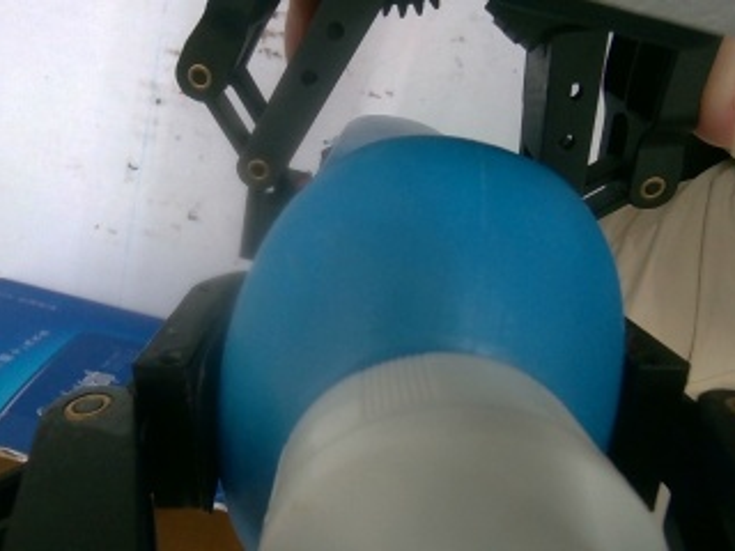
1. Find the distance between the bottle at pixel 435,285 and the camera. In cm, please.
about 6.7 centimetres
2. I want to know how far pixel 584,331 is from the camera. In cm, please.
about 7.4 centimetres
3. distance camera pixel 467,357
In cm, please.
about 6.3 centimetres
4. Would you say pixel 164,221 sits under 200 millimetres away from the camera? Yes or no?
no
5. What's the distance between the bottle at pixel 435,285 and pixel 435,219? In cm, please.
about 0.9 centimetres
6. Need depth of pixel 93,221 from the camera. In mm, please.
about 333 millimetres
